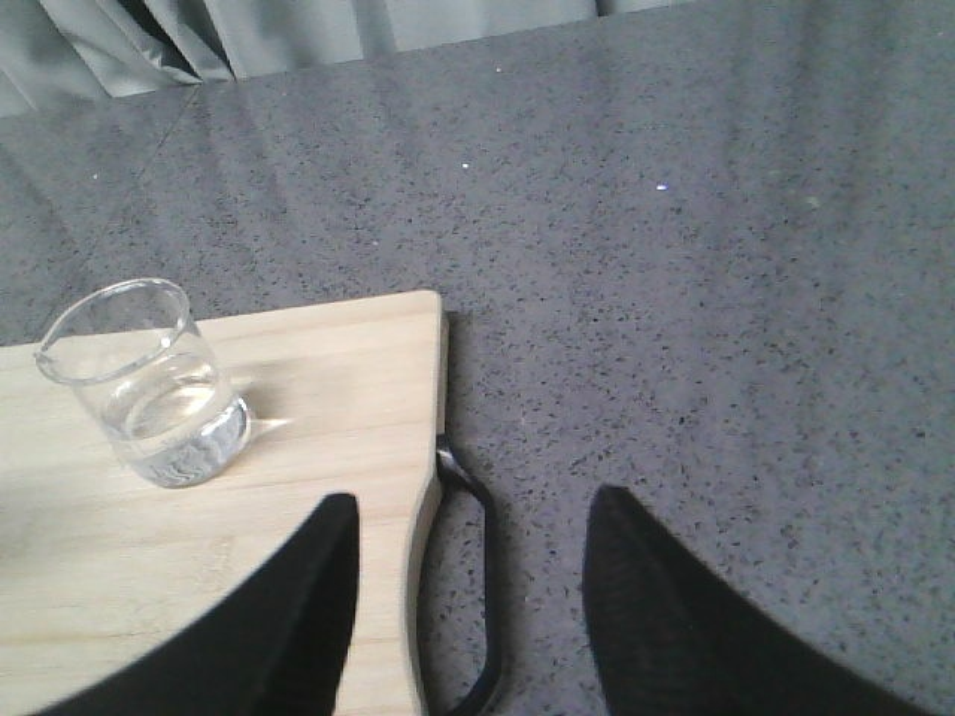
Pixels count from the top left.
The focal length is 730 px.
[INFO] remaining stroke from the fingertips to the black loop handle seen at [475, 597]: 89 mm.
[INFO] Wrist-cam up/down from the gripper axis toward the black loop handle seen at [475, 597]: Down.
